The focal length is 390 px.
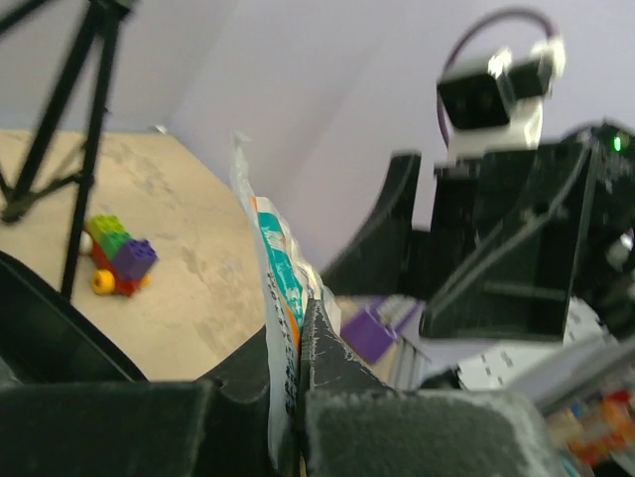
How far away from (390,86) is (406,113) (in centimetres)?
6.2

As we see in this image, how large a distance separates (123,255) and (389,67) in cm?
59.8

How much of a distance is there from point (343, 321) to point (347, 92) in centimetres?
46.2

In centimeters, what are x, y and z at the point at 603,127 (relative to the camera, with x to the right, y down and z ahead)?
(17.9, -7.3, 24.4)

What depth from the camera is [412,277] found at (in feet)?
0.884

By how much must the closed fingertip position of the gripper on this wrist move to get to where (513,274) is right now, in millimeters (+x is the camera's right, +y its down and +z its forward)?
(102, -8, 42)

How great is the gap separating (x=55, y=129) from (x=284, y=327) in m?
0.409

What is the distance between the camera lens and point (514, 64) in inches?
9.09

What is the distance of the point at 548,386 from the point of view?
2.512ft

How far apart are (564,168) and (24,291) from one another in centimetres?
40.2

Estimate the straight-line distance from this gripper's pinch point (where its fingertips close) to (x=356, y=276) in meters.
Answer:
0.100

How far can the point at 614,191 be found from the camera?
24.0 cm

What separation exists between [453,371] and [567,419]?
494mm

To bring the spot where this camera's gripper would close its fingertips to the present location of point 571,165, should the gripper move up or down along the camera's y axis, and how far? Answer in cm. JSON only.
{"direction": "up", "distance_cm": 6.2}

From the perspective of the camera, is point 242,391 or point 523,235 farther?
point 523,235

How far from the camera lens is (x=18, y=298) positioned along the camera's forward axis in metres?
0.324

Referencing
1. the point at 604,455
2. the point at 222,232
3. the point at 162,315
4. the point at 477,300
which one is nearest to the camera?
the point at 477,300

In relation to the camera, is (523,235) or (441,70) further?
(441,70)

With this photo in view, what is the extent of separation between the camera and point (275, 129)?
0.850m

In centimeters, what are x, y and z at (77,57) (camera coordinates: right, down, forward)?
(-22.4, -16.8, 34.8)

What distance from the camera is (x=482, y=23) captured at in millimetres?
690

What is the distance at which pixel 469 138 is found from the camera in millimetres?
260

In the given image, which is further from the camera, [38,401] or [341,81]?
[341,81]

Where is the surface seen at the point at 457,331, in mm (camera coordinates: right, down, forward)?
(60, 40, 172)

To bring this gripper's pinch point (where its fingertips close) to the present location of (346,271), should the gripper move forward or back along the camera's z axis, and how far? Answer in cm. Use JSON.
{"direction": "forward", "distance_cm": 9.0}

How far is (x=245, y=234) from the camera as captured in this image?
776 mm

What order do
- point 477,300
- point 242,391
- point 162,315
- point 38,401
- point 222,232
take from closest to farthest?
point 38,401
point 242,391
point 477,300
point 162,315
point 222,232
